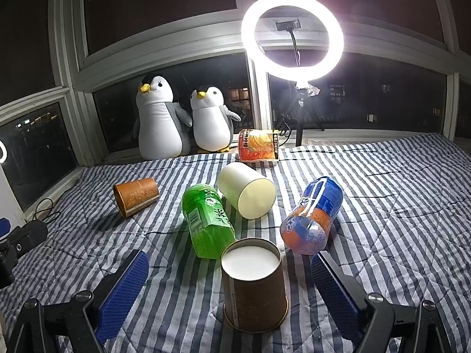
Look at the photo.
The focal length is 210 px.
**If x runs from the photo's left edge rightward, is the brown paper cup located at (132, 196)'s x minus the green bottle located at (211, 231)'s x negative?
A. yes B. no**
A

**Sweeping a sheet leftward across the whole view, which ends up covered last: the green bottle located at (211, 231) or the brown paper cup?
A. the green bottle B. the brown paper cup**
B

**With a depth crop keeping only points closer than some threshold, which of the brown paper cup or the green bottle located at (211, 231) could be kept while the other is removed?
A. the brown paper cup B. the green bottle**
B

